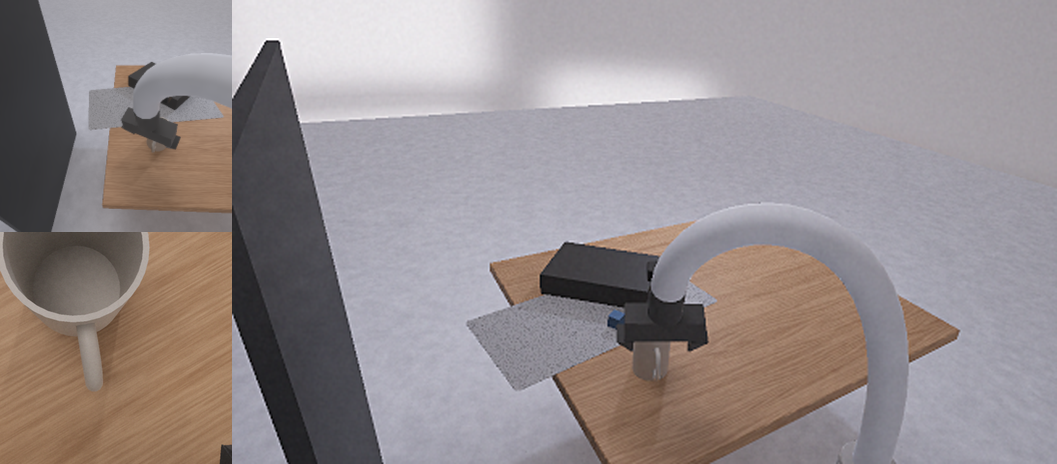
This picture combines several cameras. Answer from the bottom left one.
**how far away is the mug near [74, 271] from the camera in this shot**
23.4 centimeters

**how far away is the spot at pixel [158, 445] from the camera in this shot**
24.0 centimeters

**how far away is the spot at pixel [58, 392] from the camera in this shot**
23.3 centimeters

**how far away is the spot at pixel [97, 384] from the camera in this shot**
16.6 centimeters

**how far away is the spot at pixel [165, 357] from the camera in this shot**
24.3 centimeters

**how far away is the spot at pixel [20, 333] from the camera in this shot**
23.2 centimeters

